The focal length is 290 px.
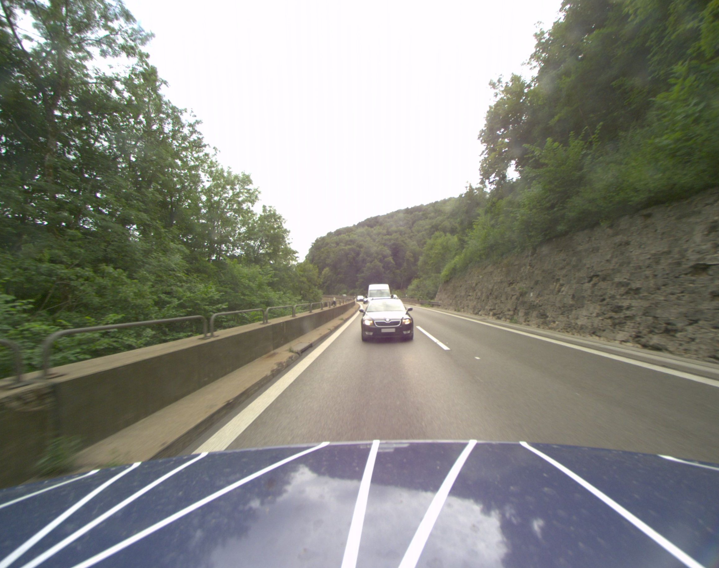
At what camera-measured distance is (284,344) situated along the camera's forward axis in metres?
8.43

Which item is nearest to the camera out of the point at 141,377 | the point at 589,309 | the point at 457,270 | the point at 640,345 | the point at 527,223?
the point at 141,377

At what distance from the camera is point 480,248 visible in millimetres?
21677

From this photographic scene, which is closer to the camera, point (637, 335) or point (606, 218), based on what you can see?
point (637, 335)

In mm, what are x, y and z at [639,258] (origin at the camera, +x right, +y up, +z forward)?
(8005, 735, 7698)

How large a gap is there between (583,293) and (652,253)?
236cm

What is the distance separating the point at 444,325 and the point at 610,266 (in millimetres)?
7049

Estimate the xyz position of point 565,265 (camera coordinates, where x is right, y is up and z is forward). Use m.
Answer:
(8.30, 0.75, 10.99)

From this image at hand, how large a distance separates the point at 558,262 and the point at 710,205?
5.29 m

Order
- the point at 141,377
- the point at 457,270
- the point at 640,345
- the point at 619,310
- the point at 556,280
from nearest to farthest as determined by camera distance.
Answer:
the point at 141,377
the point at 640,345
the point at 619,310
the point at 556,280
the point at 457,270

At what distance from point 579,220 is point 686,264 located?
15.7 ft

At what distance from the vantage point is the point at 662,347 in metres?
6.11

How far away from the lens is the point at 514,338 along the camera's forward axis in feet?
31.3

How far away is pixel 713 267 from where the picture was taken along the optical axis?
5.73 m

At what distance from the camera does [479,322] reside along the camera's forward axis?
14.6 metres

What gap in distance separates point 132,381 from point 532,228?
650 inches

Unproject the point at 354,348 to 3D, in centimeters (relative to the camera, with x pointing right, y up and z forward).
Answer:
(-12, -208, 906)

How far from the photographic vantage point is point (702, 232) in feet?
20.5

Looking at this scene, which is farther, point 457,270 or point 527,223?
point 457,270

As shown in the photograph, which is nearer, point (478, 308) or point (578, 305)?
point (578, 305)

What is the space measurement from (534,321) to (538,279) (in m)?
2.20

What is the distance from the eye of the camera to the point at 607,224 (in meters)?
9.27

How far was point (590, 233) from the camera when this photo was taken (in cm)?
1019
